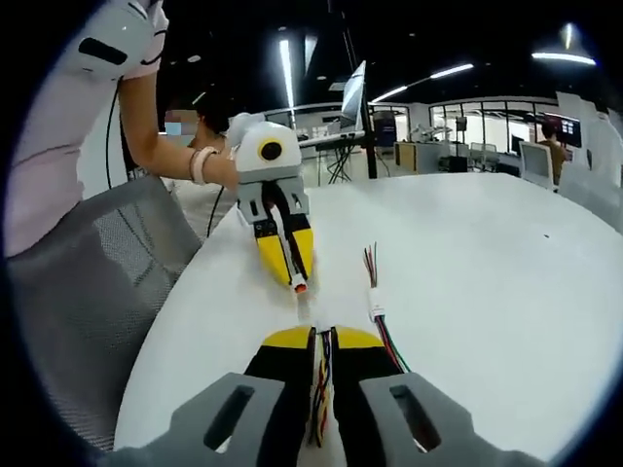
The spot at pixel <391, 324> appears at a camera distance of 15 cm.
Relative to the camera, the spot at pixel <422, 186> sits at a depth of 51 cm.
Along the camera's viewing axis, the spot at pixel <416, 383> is 5 cm out.
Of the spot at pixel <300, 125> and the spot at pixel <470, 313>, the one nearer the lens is the spot at pixel <470, 313>.
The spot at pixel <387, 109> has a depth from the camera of 500 cm.
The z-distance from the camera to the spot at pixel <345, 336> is 10 cm.
